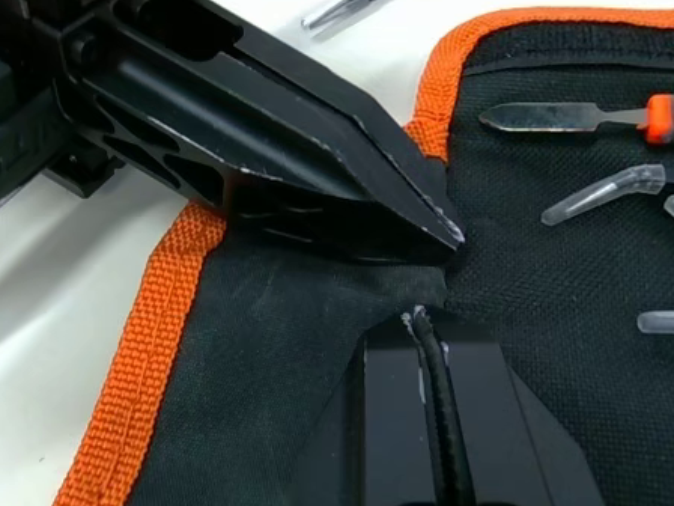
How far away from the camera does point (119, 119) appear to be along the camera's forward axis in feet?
0.338

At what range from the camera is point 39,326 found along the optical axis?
0.115 m

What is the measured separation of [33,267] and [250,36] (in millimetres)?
65

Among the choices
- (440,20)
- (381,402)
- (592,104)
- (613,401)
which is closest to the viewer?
(381,402)

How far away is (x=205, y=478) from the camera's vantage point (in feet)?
0.300

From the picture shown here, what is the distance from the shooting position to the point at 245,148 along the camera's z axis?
0.099 metres

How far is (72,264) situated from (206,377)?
0.043 metres

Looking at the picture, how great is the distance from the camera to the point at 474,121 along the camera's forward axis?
0.430 feet

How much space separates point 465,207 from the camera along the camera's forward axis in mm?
120

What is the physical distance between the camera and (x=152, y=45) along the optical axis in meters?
0.100

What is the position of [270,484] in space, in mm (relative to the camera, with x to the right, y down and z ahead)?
(-10, 36, 90)

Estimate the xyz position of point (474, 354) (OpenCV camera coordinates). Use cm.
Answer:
(1.9, 1.4, 7.8)

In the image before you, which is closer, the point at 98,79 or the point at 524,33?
the point at 98,79

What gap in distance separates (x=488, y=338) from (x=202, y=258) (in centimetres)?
5.8

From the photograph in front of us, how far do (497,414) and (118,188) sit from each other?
10.4 cm

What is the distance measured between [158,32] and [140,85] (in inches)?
0.58

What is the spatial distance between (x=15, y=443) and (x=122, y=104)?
0.059 metres

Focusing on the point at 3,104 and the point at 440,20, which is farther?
the point at 440,20

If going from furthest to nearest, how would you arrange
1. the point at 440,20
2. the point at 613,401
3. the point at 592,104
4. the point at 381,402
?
1. the point at 440,20
2. the point at 592,104
3. the point at 613,401
4. the point at 381,402

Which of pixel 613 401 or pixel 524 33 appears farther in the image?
pixel 524 33

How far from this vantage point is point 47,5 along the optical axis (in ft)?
0.301

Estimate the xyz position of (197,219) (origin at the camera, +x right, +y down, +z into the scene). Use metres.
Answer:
(-0.028, -0.007, 0.119)

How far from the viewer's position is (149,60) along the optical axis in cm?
10.1
